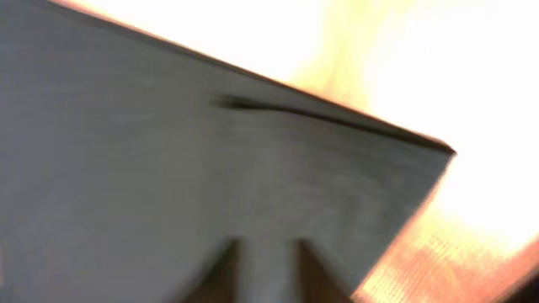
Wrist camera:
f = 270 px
[request] would 200 millimeters of forward travel leave the gripper short of the dark fabric at pixel x=148, y=172
Format: JSON
[reply] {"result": false}
[request] Is the dark fabric at pixel x=148, y=172 leftwards compared to the claw? Format: JSON
[reply] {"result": true}
